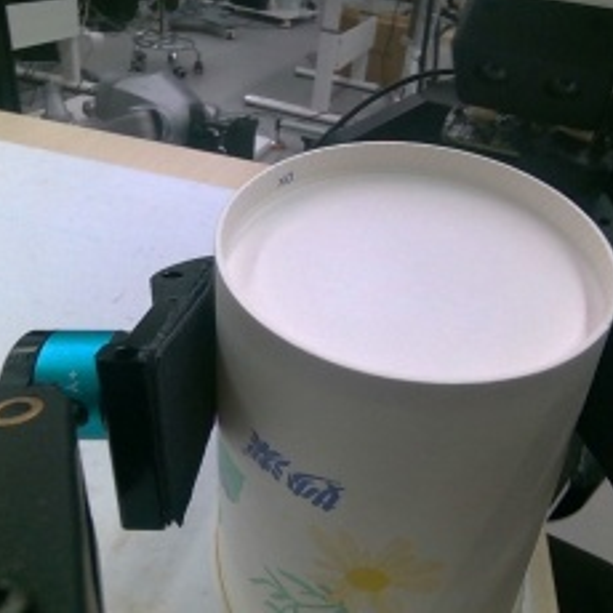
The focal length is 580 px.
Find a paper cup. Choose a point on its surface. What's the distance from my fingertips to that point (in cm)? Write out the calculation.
Where the fingertips would meet: pixel (385, 331), depth ≈ 11.4 cm
Paper cup: pixel (419, 273), depth ≈ 8.8 cm
Ahead = object depth - fingertip depth = 8.8 - 11.4 = -2.6 cm
Right of the fingertips ≈ 0.3 cm
Down from the fingertips ≈ -1.0 cm
Total distance = sqrt(ahead^2 + right^2 + down^2) = sqrt((-2.6)^2 + 0.3^2 + (-1.0)^2) = 2.8 cm
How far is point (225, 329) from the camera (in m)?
0.084
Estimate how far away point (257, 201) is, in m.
0.096
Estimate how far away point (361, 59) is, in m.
3.162
